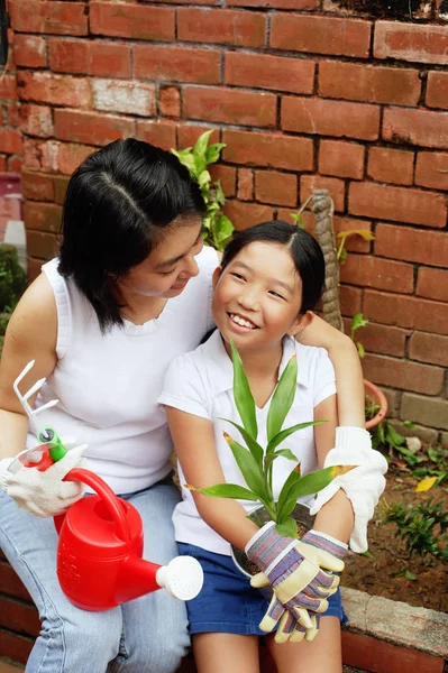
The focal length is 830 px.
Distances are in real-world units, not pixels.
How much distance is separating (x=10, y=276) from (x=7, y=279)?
2 cm

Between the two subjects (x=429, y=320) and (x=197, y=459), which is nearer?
(x=197, y=459)

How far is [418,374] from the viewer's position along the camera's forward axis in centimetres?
274

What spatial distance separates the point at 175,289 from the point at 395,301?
1.04m

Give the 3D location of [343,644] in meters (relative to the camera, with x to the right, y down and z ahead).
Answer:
(0.29, 0.76, 2.03)

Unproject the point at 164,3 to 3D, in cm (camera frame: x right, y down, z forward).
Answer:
(-19, -107, 267)

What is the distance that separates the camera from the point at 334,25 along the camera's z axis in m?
2.45

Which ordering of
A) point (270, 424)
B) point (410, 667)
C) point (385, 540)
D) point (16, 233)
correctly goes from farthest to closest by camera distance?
point (16, 233), point (385, 540), point (410, 667), point (270, 424)

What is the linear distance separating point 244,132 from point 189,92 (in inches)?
9.3

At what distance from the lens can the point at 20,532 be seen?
1903 millimetres

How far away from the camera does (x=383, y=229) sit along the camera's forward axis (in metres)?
2.61

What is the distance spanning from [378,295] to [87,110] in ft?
3.98

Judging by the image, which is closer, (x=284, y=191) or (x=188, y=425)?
(x=188, y=425)

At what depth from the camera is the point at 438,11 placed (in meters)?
2.34

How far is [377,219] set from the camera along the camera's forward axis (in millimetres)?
2613

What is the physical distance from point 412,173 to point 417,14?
450 millimetres

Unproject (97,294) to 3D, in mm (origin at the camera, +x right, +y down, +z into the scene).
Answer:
(-288, -95, 1876)

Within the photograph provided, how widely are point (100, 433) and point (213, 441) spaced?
0.30 meters

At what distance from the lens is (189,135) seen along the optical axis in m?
2.79

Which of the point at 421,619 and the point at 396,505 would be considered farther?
the point at 396,505

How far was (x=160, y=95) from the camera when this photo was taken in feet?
9.14

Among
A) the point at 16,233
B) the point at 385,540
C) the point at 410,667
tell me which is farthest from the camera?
the point at 16,233

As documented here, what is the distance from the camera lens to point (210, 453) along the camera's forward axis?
184 cm
